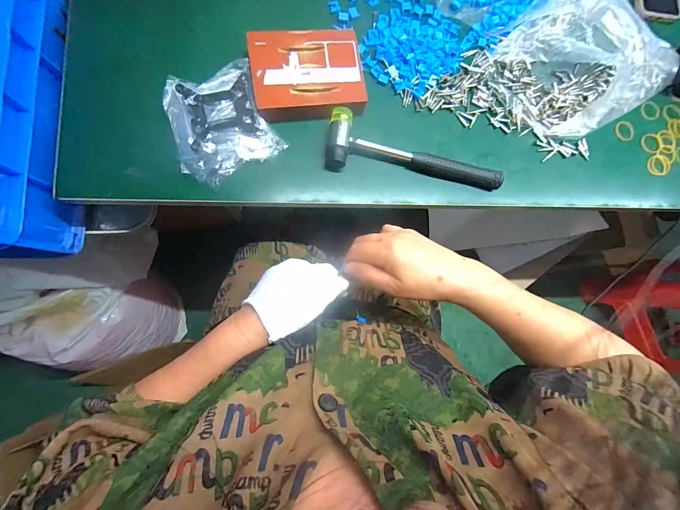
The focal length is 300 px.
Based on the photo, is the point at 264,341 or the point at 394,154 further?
the point at 394,154

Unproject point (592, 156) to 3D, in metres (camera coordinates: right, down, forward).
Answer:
(0.381, -0.150, 0.458)

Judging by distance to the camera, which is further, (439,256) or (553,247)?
(553,247)

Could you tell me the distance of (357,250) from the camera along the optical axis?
1.164ft

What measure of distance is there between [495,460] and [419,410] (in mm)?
61

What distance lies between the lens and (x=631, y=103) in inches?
18.41

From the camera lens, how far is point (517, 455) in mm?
203

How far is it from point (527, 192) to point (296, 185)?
0.331 metres

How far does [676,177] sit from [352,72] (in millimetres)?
535

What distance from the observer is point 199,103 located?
370 millimetres

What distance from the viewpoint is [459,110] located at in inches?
17.14

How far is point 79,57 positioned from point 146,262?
50.3cm

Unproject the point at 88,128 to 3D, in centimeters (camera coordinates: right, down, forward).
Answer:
(-29.6, -14.9, 35.8)

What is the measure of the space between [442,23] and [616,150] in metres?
0.332

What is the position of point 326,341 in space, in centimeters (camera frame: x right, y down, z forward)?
(-1.4, 8.8, 30.7)

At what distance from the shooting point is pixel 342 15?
425 mm

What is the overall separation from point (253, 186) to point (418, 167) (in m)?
0.217

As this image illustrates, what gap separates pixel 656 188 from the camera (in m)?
0.477

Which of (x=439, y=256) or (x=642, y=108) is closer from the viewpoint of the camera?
(x=439, y=256)

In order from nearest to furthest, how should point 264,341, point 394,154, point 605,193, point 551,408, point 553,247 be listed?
point 551,408, point 264,341, point 394,154, point 605,193, point 553,247

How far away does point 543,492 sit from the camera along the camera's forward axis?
18.1 centimetres

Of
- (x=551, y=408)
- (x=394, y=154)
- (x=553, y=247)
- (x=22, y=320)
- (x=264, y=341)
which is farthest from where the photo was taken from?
(x=553, y=247)

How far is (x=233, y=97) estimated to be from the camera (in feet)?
1.238
